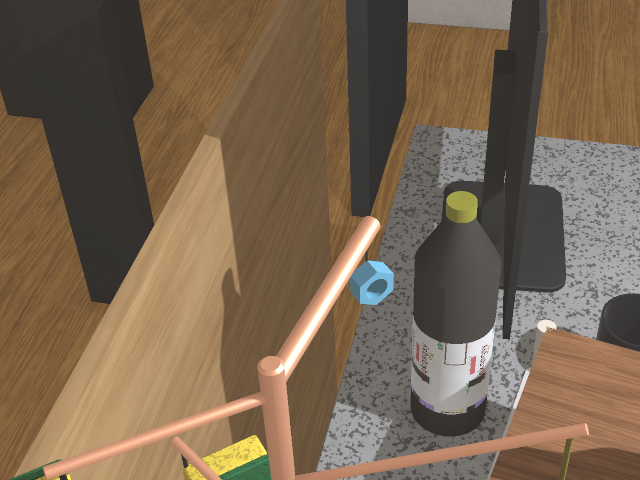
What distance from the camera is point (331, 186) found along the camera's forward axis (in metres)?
2.81

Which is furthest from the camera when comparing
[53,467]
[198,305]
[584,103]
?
[584,103]

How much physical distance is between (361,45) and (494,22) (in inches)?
48.26

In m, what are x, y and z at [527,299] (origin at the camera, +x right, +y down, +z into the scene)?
(0.271, 0.078, 1.284)

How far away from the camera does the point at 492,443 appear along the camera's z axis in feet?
1.83

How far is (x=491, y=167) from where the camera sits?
1272 millimetres

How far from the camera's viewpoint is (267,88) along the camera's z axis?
128.0 cm

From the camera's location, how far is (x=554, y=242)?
135.0 centimetres

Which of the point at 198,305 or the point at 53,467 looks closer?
the point at 53,467

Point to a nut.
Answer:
[371,282]

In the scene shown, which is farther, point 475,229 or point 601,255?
point 601,255

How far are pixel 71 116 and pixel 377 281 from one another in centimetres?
158.0

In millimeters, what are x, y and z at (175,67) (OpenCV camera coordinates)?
(-491, -586, 3342)

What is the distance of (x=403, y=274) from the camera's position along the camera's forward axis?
132.9 centimetres

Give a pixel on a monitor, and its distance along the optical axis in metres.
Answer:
[516, 165], 1.037 metres

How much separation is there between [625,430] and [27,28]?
1.50 metres

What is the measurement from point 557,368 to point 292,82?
2.018ft

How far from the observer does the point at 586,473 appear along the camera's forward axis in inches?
34.97

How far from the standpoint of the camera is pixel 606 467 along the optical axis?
0.89 m
